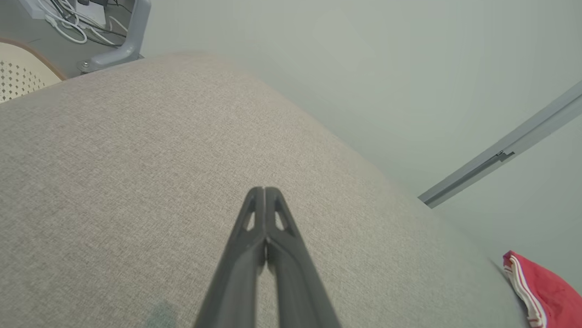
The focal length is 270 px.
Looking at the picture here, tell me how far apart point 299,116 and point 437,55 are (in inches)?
16.06

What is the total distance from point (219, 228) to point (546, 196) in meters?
0.893

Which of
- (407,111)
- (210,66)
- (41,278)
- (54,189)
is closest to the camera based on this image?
(41,278)

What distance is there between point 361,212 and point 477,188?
60.8 cm

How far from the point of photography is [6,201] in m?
0.147

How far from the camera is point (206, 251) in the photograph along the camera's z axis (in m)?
0.192

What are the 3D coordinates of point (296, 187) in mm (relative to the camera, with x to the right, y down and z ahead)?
(5, 26, 297)

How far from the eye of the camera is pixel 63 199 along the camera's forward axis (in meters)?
0.165

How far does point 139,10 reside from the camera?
728mm

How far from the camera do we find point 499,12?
1.864 feet

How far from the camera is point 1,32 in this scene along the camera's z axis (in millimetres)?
700

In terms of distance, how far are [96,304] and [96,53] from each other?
102.4cm

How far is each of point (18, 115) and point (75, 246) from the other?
0.126m

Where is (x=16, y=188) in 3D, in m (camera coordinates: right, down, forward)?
(-0.174, 0.016, 0.154)

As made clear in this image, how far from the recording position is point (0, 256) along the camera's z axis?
0.130 m

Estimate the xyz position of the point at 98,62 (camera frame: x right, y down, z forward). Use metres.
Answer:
(-0.539, -0.283, 0.703)

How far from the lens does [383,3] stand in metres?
0.604

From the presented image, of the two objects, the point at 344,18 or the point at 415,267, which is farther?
the point at 344,18

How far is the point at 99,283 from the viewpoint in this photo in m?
0.148

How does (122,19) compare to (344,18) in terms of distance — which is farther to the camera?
(122,19)

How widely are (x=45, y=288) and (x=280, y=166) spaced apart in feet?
0.726

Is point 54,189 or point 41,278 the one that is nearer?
point 41,278

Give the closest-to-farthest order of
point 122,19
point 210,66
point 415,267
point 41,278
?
point 41,278 < point 415,267 < point 210,66 < point 122,19
